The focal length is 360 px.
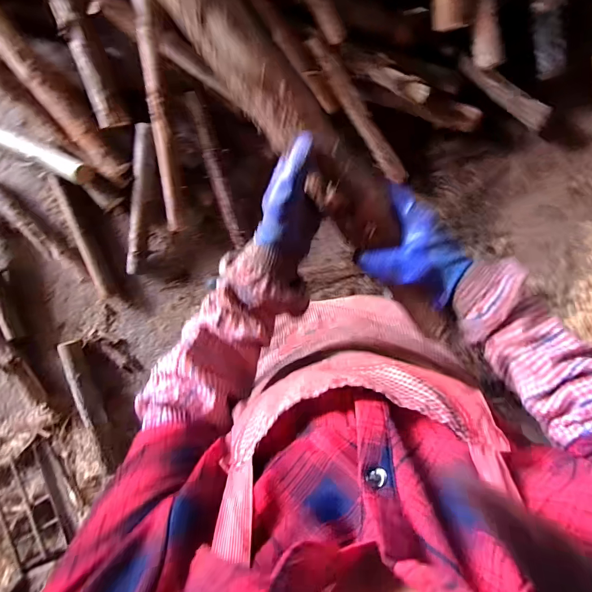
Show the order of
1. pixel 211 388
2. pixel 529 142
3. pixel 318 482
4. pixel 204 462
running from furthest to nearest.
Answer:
pixel 529 142 → pixel 211 388 → pixel 204 462 → pixel 318 482

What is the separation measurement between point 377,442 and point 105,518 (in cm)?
19.0

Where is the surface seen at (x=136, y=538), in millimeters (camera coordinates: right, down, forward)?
(-95, 144, 217)

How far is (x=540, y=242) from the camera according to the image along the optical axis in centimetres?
131.3

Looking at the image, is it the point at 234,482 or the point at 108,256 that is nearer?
the point at 234,482

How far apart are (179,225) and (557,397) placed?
1.173m

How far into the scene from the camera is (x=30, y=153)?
1.197 m

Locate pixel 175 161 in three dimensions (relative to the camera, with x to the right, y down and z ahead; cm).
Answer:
(-39.9, -44.6, 120.4)

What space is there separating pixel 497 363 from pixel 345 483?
0.264 meters

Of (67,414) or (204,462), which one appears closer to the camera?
(204,462)

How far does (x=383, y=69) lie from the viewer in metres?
1.123

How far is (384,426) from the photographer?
24.7 centimetres

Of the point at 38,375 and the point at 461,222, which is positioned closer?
the point at 461,222

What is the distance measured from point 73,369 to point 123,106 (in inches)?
38.60

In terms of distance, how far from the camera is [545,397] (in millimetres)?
356

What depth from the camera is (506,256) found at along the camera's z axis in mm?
1318

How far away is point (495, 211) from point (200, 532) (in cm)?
139.9

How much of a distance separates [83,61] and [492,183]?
1.367 meters

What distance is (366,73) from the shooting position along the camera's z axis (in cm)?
112.0

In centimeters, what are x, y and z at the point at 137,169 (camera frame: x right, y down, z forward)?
(-51.5, -41.1, 118.4)

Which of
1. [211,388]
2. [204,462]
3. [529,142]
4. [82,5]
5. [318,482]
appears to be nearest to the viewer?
[318,482]

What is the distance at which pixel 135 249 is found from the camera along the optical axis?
1280 mm

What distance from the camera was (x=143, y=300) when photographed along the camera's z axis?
1.421 meters
